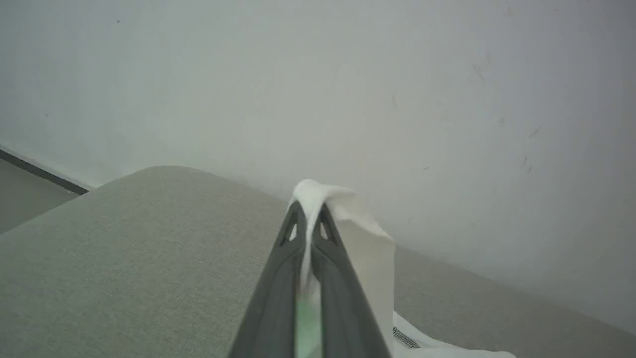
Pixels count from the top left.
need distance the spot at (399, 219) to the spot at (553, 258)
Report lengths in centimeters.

34.4 cm

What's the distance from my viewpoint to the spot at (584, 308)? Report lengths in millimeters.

544 mm

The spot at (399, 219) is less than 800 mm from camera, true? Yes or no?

yes

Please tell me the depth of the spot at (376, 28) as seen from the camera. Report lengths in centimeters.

43.8 cm

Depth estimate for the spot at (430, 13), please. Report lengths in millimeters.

409 mm

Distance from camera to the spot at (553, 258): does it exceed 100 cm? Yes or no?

no

